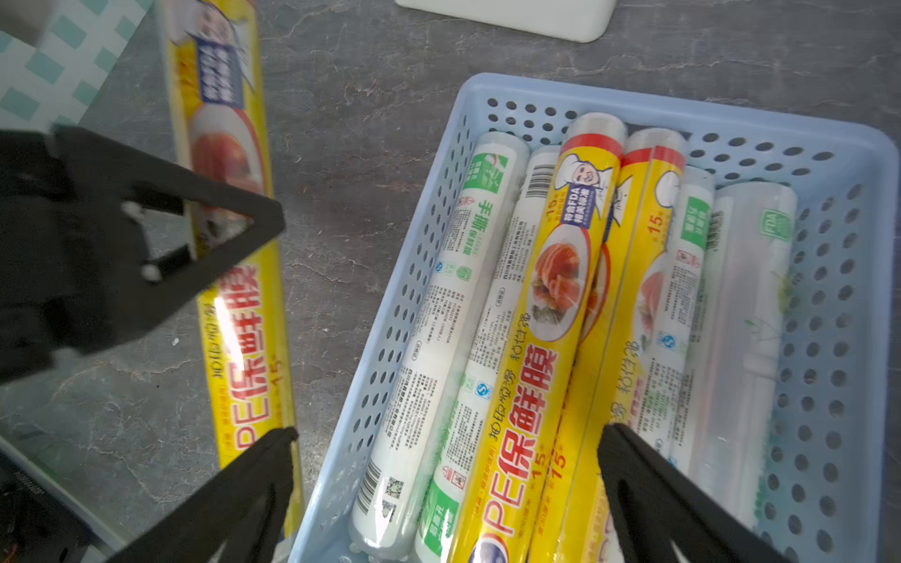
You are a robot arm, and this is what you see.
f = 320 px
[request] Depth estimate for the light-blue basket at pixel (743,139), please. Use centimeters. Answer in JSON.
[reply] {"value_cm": 20.5}
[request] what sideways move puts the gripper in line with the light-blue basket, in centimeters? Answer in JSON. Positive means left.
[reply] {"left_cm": -19.3}
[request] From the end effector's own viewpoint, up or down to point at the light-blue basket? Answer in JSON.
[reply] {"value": "up"}
